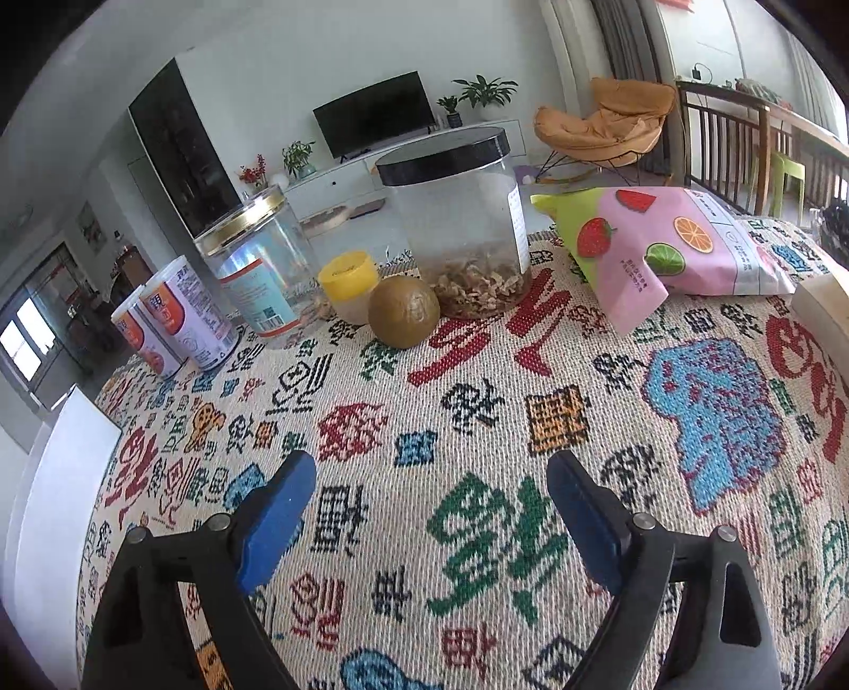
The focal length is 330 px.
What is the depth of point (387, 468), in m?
0.16
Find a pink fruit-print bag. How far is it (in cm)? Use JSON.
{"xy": [674, 249], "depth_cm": 14.5}
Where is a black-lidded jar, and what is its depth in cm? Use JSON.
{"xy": [457, 223], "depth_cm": 18.7}
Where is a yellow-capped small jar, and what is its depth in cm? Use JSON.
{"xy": [350, 286], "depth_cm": 23.8}
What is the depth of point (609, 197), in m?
0.18
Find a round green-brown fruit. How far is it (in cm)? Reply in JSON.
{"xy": [405, 312], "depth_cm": 20.1}
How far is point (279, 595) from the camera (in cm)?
12.4
